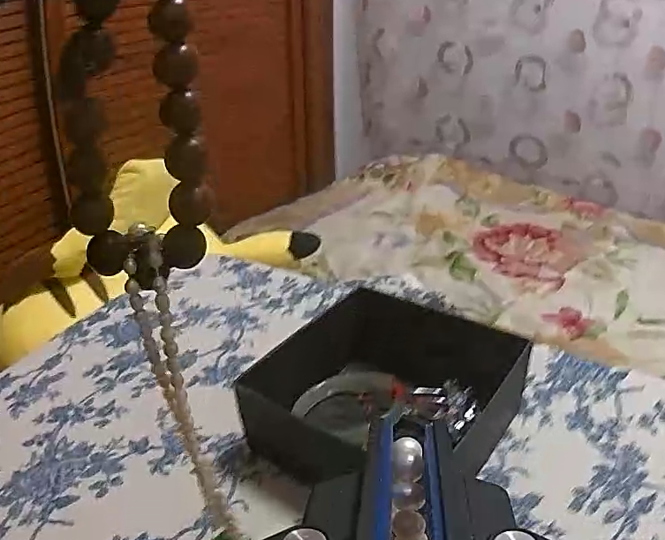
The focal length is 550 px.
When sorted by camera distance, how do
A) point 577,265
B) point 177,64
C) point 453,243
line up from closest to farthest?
point 177,64
point 577,265
point 453,243

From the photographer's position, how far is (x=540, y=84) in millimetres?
1912

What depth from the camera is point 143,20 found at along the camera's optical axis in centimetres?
95.0

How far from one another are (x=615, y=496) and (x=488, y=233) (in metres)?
1.020

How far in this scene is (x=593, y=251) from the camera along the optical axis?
1.129m

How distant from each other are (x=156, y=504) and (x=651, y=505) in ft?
0.941

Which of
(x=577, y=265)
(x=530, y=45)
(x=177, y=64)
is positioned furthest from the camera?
(x=530, y=45)

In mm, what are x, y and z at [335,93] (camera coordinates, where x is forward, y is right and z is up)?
(2353, -2, 787)

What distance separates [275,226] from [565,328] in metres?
0.645

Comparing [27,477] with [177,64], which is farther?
[27,477]

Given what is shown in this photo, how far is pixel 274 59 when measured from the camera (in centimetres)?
130.7

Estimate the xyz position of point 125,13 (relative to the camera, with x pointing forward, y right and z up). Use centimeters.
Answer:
(91.1, -40.9, 49.0)

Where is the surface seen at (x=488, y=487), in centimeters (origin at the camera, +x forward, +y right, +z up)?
(9.2, 2.8, -4.0)

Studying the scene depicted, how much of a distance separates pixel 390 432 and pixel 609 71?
206.4 centimetres

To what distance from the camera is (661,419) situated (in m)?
0.304

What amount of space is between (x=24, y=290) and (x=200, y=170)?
2.152ft

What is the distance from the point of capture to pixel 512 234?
122.8 cm

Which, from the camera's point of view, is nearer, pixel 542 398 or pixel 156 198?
pixel 542 398

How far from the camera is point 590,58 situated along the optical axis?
175.7 centimetres

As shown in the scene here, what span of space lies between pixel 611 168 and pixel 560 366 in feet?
5.977

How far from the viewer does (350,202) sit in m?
1.342

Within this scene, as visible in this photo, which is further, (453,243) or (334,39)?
(334,39)

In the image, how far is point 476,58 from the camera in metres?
2.013
